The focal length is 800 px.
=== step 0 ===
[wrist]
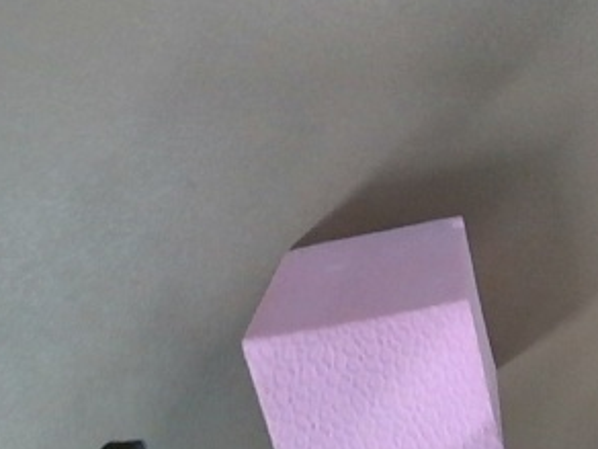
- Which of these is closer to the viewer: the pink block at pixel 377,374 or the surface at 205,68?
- The pink block at pixel 377,374.
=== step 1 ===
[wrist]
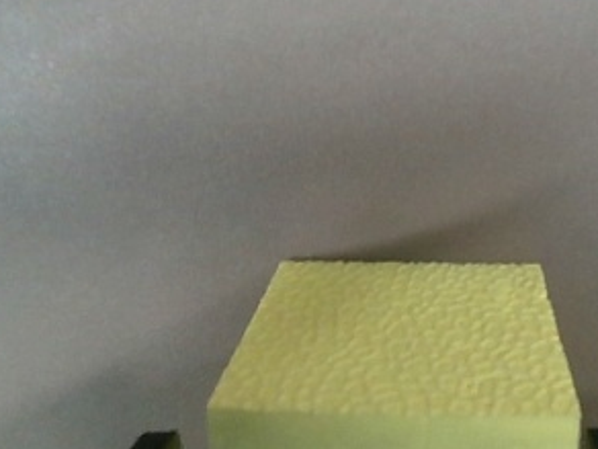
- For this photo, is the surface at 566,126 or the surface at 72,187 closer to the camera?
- The surface at 566,126.
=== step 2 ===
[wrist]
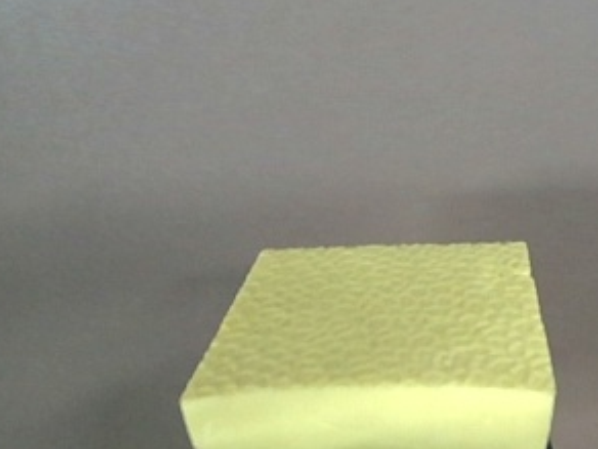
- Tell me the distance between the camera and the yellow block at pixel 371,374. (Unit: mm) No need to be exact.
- About 121 millimetres.
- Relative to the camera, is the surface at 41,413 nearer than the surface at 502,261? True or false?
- False.
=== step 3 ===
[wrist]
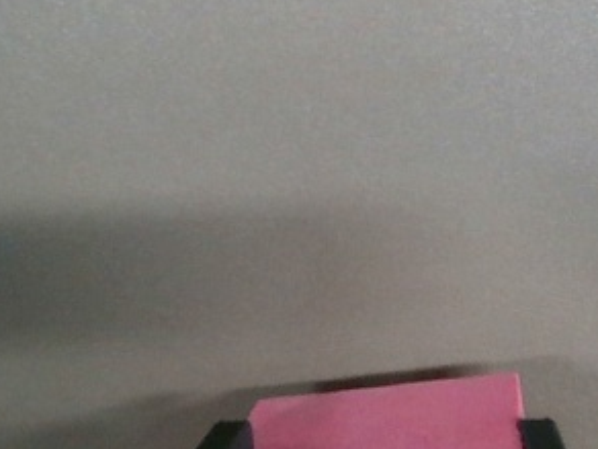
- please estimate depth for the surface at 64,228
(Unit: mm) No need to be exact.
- About 205 millimetres.
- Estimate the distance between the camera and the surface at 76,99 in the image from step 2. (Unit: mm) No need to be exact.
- About 258 millimetres.
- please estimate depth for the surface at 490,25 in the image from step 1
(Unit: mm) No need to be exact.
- About 160 millimetres.
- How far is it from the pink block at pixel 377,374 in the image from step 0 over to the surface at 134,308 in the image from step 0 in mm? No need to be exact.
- About 108 millimetres.
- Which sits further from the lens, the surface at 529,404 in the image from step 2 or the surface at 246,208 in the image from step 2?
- The surface at 246,208 in the image from step 2.
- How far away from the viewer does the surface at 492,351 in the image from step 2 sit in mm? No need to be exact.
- About 122 millimetres.
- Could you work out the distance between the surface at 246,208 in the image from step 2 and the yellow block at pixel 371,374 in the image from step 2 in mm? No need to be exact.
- About 142 millimetres.
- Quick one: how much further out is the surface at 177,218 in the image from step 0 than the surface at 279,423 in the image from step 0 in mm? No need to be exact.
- About 55 millimetres.
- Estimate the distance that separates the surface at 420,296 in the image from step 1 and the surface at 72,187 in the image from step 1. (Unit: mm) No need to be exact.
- About 83 millimetres.
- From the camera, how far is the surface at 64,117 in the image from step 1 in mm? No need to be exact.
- About 184 millimetres.
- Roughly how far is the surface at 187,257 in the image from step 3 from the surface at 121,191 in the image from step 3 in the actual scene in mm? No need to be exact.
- About 22 millimetres.
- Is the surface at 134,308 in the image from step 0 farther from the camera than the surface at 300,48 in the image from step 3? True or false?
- True.
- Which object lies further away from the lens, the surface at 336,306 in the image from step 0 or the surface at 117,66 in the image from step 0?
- The surface at 117,66 in the image from step 0.
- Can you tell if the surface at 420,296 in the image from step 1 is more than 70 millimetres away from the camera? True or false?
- True.
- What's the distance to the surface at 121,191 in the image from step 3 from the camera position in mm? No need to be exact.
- About 202 millimetres.
